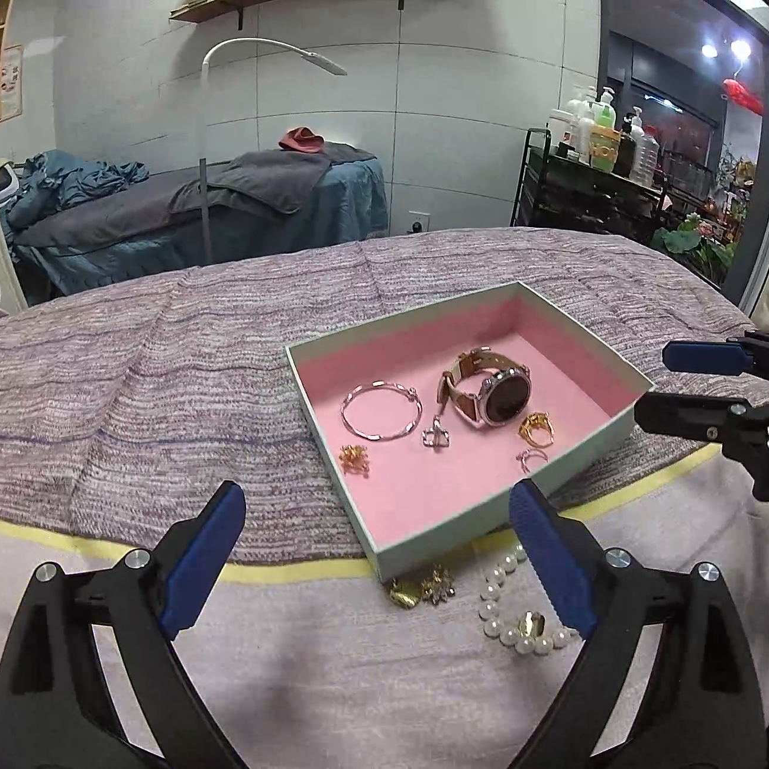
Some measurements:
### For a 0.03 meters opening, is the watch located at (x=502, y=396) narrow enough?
No.

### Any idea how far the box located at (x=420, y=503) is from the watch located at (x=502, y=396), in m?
0.083 meters.

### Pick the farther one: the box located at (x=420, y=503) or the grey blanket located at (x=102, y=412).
The grey blanket.

